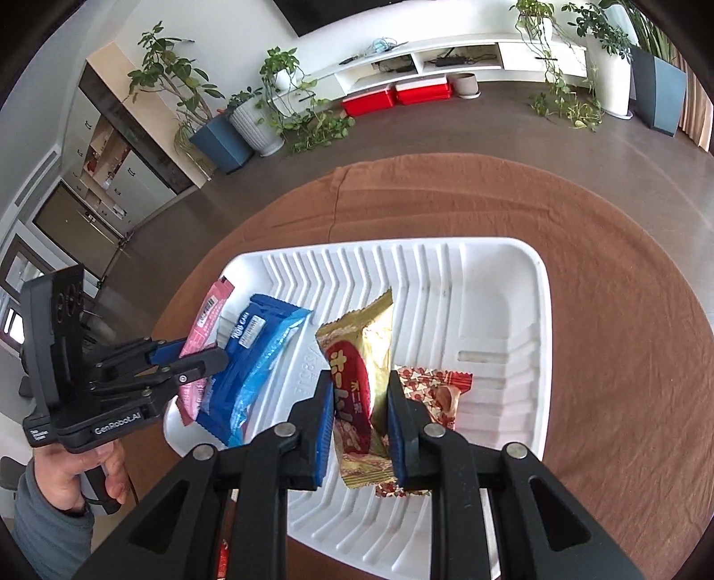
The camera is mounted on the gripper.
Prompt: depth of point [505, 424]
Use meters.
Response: ~0.117 meters.

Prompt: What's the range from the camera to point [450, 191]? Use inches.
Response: ~8.7 inches.

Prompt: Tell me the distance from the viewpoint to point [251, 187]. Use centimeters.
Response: ~169.6 centimeters.

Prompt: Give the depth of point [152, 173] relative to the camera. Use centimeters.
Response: ~224.7 centimeters.

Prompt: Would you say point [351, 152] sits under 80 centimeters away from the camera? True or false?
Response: False.

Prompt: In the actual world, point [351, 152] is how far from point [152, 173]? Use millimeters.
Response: ~2671 millimeters.

